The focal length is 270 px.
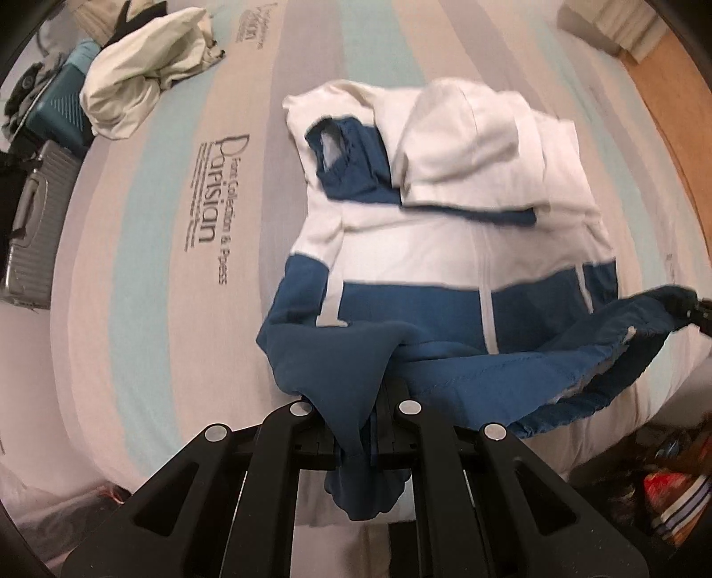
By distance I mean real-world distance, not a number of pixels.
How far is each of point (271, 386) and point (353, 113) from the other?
397 millimetres

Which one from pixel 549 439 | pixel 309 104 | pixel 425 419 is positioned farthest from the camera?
pixel 309 104

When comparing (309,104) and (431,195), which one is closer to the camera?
(431,195)

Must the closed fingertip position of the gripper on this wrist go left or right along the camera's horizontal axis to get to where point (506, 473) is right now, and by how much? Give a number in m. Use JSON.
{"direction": "right", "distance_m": 0.038}

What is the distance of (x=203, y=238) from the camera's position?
1.108 feet

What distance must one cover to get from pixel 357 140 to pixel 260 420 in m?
0.35

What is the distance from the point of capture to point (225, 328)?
1.027 ft

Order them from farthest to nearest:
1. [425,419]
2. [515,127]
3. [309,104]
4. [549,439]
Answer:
[309,104] → [549,439] → [515,127] → [425,419]

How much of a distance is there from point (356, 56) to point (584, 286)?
0.58 meters

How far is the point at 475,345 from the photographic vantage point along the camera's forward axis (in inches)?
11.33

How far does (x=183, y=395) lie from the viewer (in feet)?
0.98

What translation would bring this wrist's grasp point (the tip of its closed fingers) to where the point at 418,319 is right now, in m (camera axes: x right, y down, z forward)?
(0.073, -0.007, 0.164)

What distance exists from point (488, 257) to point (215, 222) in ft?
1.20

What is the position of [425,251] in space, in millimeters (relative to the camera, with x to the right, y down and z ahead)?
(85, -50, 313)

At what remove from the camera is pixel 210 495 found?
44 mm

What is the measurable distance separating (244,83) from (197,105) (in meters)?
0.11

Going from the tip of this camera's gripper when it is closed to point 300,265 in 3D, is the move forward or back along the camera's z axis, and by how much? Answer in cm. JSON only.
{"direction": "forward", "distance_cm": 16.6}

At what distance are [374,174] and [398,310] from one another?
0.16 m

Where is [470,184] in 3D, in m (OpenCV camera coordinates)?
(0.144, -0.133, 0.296)

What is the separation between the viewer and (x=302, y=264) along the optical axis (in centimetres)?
29.8

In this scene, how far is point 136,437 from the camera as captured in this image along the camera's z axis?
0.946ft

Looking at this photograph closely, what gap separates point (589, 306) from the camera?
0.935 ft

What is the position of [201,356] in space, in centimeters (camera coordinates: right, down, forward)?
(-19.2, 8.0, 30.8)

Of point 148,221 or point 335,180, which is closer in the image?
point 335,180

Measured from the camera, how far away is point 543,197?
29.7 centimetres

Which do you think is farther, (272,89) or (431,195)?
(272,89)

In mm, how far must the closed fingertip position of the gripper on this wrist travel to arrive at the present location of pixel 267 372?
203
